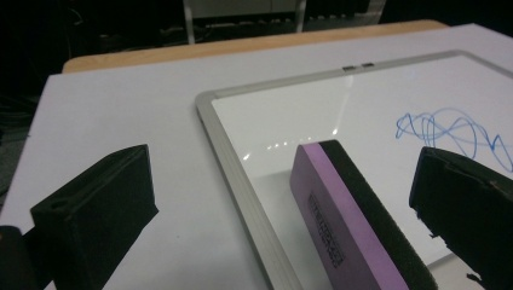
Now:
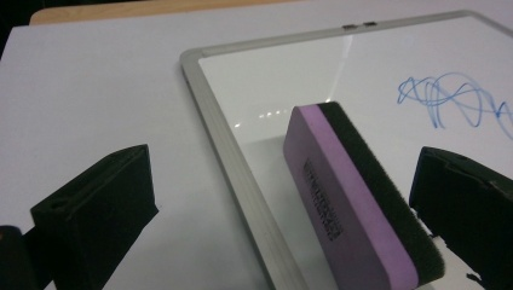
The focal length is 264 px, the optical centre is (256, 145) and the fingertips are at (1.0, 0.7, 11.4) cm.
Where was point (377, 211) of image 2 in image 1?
[374, 238]
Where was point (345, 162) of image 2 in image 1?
[345, 194]
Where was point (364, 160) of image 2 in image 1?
[362, 192]
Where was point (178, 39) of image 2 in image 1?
[193, 82]
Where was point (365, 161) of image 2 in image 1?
[363, 193]
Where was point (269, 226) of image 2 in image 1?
[277, 254]
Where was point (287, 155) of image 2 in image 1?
[293, 188]
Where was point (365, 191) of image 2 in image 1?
[364, 220]
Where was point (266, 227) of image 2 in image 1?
[275, 255]
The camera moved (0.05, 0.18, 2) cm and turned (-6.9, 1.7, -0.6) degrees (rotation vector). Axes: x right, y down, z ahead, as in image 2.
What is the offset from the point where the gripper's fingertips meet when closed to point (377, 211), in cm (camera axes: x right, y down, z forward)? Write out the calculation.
Same point in image 1: (374, 238)
Lens distortion: small
With the camera's turn undone = (374, 238) rotated by (6.9, -1.7, 0.6) degrees = (360, 204)
Disparity in x = 360 - 377 = -17 px
Pixels from centre = 360 - 256 = 104 px
Depth = (focal length * move right - pixels from centre * move ahead) / disparity = (264 * 0.05 - 104 * 2) / (-17) = (13.2 - 208) / (-17) = -194.8 / (-17) = 11.5 cm
Right of the camera = (x - centre x) * depth / focal length = (377 - 256) * 11.5 / 264 = 5.3 cm
Down from the camera = (y - centre y) * depth / focal length = (211 - 145) * 11.5 / 264 = 2.9 cm
Offset = (right, down, depth) - fingertips = (5.3, 2.9, 11.5) - (1.0, 0.7, 11.4) = (4.3, 2.2, 0.1) cm
Between the fingers? no
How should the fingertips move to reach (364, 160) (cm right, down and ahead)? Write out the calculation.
Same point in image 1: (362, 192)
Lens distortion: small
With the camera's turn undone = (362, 192) rotated by (6.9, -1.7, 0.6) degrees = (351, 160)
Disparity in x = 351 - 364 = -13 px
Pixels from centre = 351 - 256 = 95 px
Depth = (focal length * move right - pixels from centre * move ahead) / disparity = (264 * 0.05 - 95 * 2) / (-13) = (13.2 - 190) / (-13) = -176.8 / (-13) = 13.6 cm
Right of the camera = (x - centre x) * depth / focal length = (364 - 256) * 13.6 / 264 = 5.6 cm
Down from the camera = (y - centre y) * depth / focal length = (160 - 145) * 13.6 / 264 = 0.8 cm
Offset = (right, down, depth) - fingertips = (5.6, 0.8, 13.6) - (1.0, 0.7, 11.4) = (4.6, 0.1, 2.2) cm
Between the fingers? no
